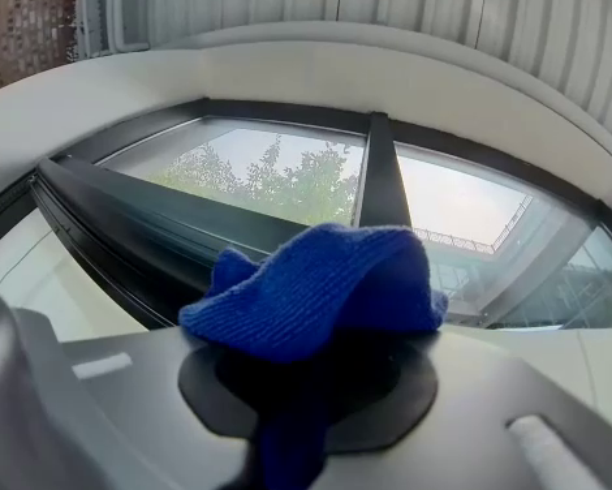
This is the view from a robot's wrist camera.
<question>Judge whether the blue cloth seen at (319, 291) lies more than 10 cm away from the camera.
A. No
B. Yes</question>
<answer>A</answer>
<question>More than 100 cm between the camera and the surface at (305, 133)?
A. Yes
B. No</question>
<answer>B</answer>
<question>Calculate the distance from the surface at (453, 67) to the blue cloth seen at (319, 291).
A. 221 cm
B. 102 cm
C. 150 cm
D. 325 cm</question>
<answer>B</answer>
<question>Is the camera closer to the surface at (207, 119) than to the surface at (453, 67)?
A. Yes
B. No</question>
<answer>B</answer>
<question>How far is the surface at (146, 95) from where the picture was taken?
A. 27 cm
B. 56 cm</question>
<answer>B</answer>
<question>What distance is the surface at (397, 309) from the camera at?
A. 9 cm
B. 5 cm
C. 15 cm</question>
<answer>A</answer>
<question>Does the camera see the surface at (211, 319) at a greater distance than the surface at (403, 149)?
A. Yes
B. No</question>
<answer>B</answer>
